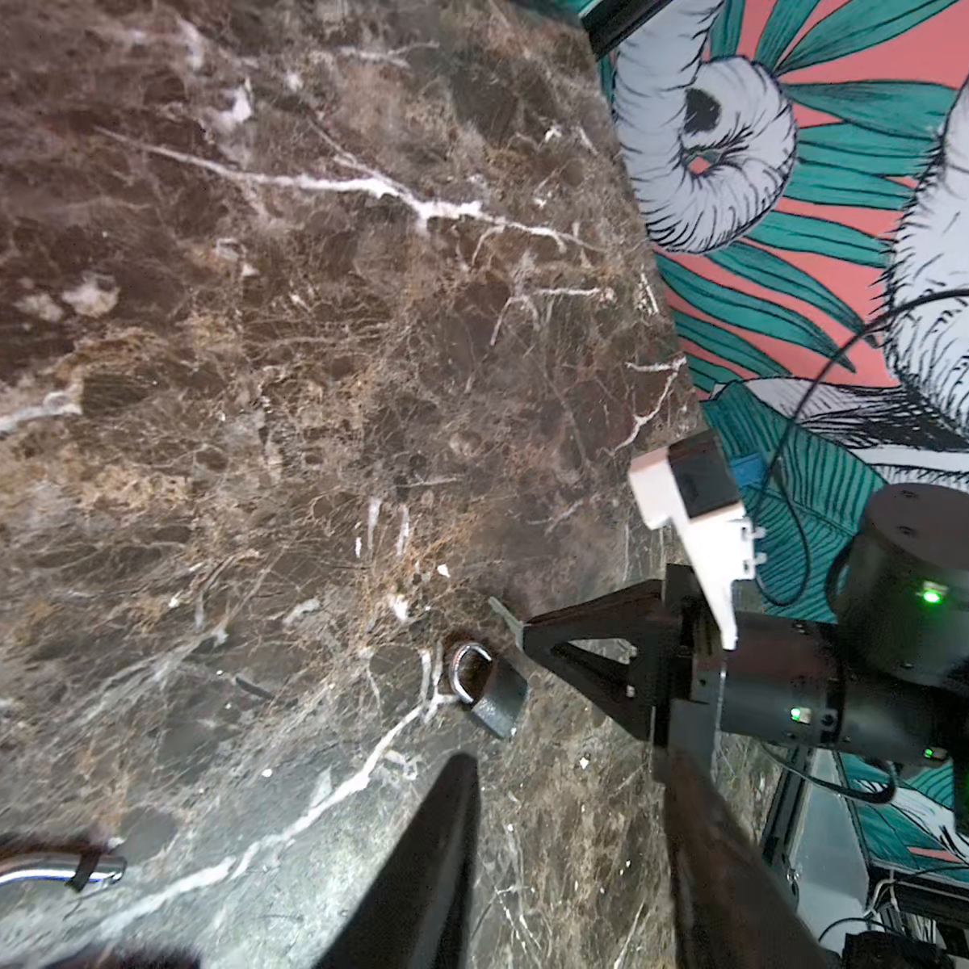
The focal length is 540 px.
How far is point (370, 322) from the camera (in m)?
0.28
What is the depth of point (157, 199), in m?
0.21
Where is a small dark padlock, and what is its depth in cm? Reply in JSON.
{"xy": [486, 681], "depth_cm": 28.5}
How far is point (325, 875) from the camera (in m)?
0.22
